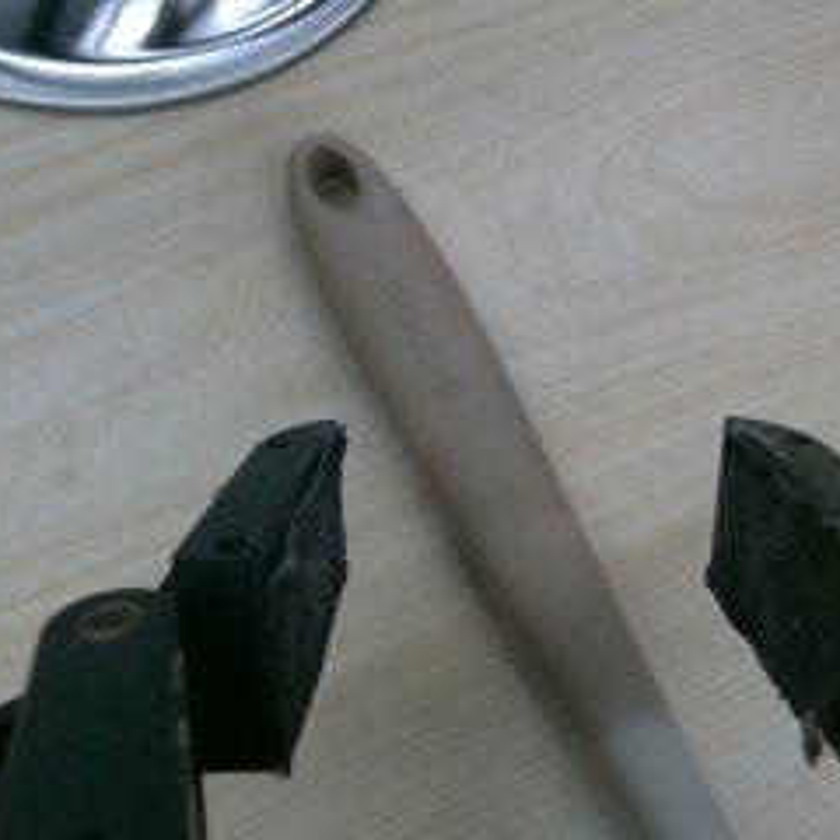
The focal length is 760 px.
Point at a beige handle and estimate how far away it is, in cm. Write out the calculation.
Location: (407, 320)
Edge pixels: (455, 520), (550, 467)
Apparent span = sqrt((550 - 455)**2 + (520 - 467)**2) = 109 px
Actual span ~ 2.0 cm
Depth = focal length * actual span / apparent span = 760 * 2.0 / 109 = 13.9 cm
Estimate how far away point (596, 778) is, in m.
0.15
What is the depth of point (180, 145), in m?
0.15
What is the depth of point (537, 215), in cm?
15.8
